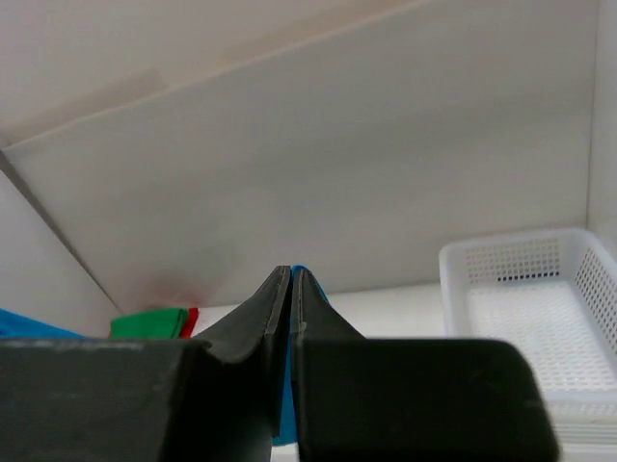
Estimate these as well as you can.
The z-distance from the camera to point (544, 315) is 68.8 cm.
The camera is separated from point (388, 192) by 72.7 cm.
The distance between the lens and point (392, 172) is 70.2 cm.
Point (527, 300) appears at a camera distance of 72.4 cm.
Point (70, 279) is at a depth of 99.8 cm.
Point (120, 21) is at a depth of 63.0 cm.
